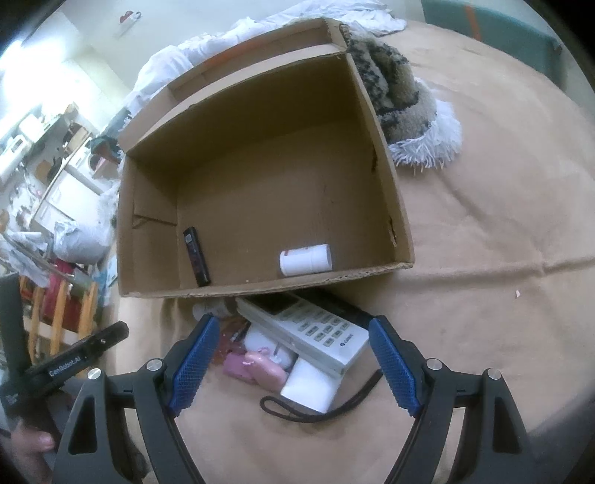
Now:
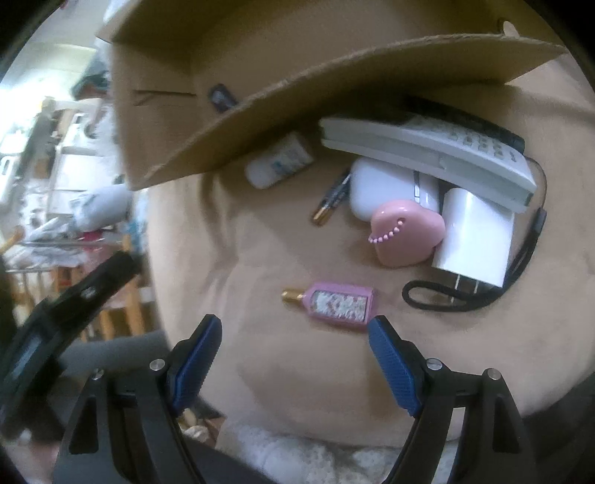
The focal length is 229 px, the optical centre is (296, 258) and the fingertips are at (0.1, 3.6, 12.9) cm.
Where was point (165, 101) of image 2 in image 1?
[154, 227]
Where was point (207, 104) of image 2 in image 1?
[182, 242]
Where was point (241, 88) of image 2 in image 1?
[206, 240]
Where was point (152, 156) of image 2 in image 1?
[138, 281]
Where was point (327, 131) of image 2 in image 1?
[238, 305]
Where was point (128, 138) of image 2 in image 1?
[123, 256]
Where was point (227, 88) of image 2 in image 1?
[197, 234]
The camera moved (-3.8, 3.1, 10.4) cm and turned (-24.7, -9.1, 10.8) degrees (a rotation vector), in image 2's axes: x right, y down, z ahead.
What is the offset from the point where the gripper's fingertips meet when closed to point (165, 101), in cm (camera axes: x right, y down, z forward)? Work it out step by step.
In image 1: (154, 227)
Lens distortion: too large to triangulate
Estimated depth ≈ 15.5 cm
Right of the camera ≈ -12.6 cm
Down from the camera ≈ -15.1 cm
Offset = (right, down, depth) − fingertips = (-12.6, -15.1, 15.5) − (0.1, 3.6, 12.9) = (-12.7, -18.7, 2.6) cm
Would the fingertips close on that exact spot? no
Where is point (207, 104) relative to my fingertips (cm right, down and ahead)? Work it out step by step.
In image 1: (182, 242)
Lens distortion: too large to triangulate
Estimated depth ≈ 18.8 cm
Right of the camera ≈ -9.3 cm
Down from the camera ≈ -16.1 cm
Offset = (right, down, depth) − fingertips = (-9.3, -16.1, 18.8) − (0.1, 3.6, 12.9) = (-9.4, -19.7, 5.9) cm
Would the fingertips close on that exact spot? no
